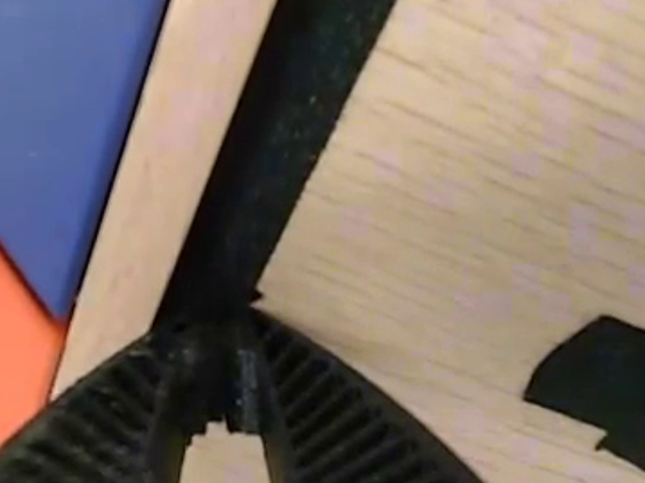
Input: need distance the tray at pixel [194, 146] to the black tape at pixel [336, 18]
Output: 0.023 m
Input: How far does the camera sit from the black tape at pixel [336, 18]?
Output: 0.095 m
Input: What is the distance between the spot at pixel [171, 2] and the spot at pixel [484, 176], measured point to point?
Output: 0.046 m
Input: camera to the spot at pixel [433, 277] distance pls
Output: 0.115 m
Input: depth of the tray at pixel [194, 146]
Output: 0.098 m
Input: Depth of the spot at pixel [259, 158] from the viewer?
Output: 0.105 m
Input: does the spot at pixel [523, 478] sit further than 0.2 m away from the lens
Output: no
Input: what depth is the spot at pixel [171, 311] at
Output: 0.119 m
